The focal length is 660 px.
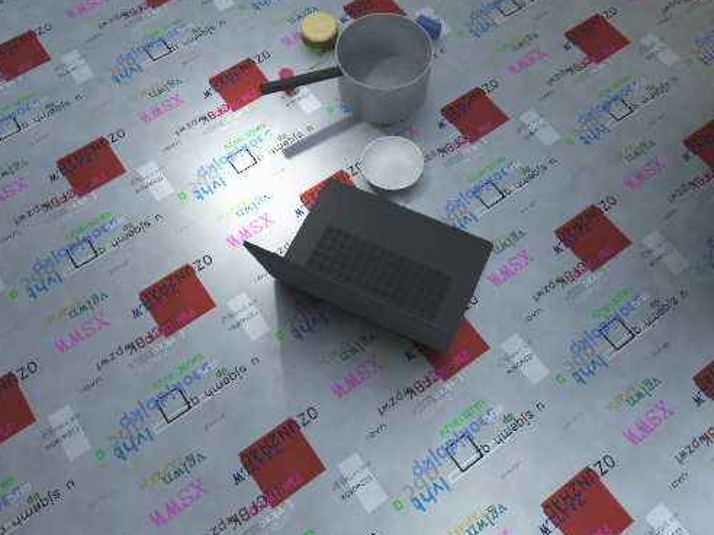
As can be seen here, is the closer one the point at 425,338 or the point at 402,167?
the point at 425,338

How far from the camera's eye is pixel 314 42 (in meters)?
1.452

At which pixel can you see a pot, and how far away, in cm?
(379, 64), 145.2 cm

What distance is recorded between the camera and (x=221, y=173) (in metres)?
1.348

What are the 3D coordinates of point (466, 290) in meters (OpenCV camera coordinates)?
(0.205, 0.043, 1.225)

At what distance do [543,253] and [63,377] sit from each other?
917 mm

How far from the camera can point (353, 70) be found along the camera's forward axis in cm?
144.6

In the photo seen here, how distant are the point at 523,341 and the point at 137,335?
706 millimetres

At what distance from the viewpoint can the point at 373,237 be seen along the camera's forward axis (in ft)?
4.173

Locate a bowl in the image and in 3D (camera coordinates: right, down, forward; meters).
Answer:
(392, 163), at (0.073, -0.215, 1.348)

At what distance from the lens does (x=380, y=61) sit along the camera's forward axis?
145.5 centimetres

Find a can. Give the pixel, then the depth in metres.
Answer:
(319, 31), 1.452 metres

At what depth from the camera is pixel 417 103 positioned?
1377mm

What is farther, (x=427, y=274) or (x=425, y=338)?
(x=427, y=274)

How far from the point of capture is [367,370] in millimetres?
1179

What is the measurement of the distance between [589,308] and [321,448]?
1.823ft

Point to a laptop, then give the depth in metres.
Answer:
[382, 263], 1.250 metres

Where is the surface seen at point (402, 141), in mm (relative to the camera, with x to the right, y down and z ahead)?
(94, -260, 1348)

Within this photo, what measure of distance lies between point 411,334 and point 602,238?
0.444 metres

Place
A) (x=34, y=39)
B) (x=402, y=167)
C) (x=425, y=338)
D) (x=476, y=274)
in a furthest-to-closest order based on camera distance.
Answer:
(x=34, y=39), (x=402, y=167), (x=476, y=274), (x=425, y=338)

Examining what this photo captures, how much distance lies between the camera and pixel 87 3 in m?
1.539
